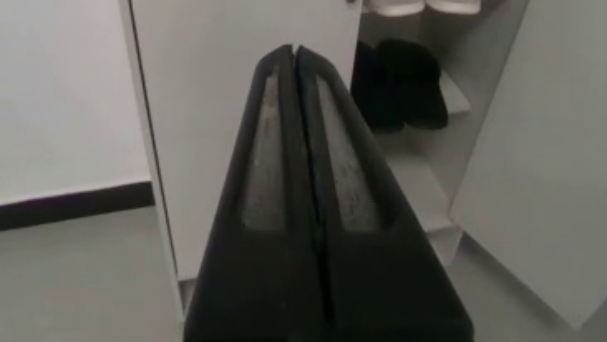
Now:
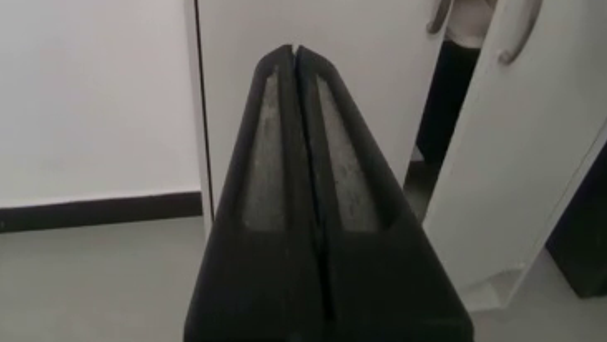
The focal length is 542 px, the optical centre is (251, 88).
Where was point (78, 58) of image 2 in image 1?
[22, 55]
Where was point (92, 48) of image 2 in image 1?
[35, 44]
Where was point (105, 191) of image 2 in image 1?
[59, 188]
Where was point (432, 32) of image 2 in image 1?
[349, 1]
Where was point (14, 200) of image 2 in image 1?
out of view
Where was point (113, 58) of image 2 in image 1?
[57, 53]
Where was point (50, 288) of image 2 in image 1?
[10, 287]
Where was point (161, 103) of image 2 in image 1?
[109, 95]
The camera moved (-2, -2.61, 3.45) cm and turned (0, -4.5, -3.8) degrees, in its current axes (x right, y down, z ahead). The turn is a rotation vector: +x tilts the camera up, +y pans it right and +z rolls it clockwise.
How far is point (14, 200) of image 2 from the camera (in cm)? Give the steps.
Match in image 1: out of view, so can't triangulate
Estimated depth ≈ 95.1 cm
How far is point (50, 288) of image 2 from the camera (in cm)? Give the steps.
Match in image 1: (10, 287)
Lens distortion: small
Without the rotation = (10, 287) rotated by (0, 4.5, 3.8) degrees = (47, 266)
Parallax in y = 266 - 288 = -22 px
Pixels from centre = 266 - 88 = 178 px
Depth = (focal length × move down - pixels from centre × move ahead) / parallax = (542 × (-2.61) - 178 × 3.45) / (-22) = (-1414.62 - 614.1) / (-22) = -2028.72 / (-22) = 92.2 cm
